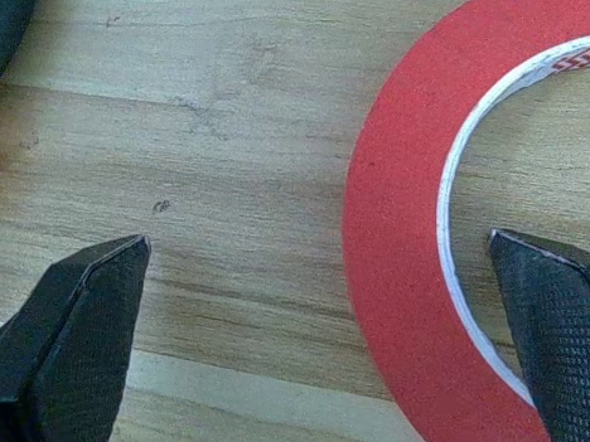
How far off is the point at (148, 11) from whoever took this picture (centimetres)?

12.6 cm

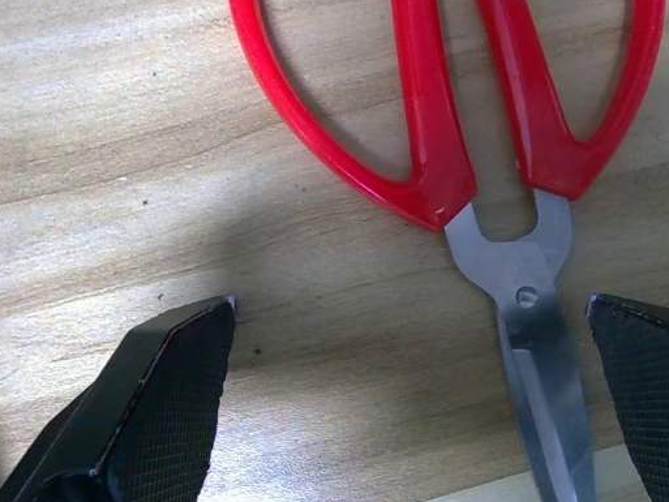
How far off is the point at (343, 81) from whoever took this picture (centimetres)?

11.2 cm

